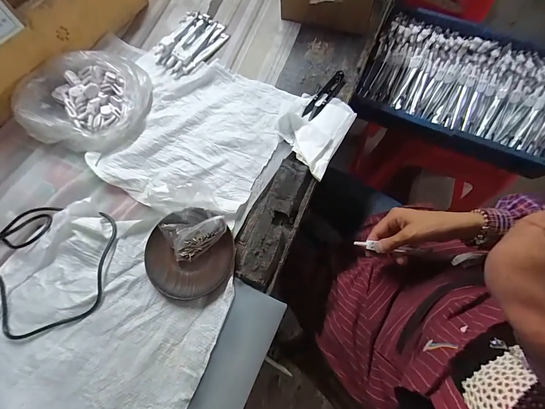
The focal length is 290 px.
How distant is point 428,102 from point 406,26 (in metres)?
0.18

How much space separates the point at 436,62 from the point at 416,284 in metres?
0.44

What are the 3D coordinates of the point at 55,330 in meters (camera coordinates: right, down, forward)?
(-0.271, 0.156, 0.358)

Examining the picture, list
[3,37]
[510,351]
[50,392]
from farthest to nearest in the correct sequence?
[3,37] > [50,392] > [510,351]

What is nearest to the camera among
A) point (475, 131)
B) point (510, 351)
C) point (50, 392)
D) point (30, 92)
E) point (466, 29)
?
point (510, 351)

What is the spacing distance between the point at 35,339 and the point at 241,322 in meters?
0.25

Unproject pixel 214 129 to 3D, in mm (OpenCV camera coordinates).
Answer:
(-90, -117, 449)

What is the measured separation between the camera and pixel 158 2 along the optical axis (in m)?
0.54

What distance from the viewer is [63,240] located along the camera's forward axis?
380 millimetres

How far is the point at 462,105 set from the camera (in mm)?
565

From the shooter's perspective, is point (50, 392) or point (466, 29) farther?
point (466, 29)

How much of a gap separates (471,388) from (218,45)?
0.57 m

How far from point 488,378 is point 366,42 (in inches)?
19.92

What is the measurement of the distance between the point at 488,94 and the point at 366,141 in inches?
23.21

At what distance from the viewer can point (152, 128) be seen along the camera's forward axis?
0.45 metres

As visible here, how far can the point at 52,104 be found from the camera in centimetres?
44.8

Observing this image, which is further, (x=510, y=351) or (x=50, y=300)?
(x=50, y=300)

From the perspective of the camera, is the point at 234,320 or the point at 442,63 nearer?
the point at 234,320

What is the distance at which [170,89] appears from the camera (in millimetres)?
463

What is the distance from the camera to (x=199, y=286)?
0.37m

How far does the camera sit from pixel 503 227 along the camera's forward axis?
1.221ft

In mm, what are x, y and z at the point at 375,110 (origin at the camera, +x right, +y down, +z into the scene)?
(203, -185, 568)

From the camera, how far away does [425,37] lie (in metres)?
0.59
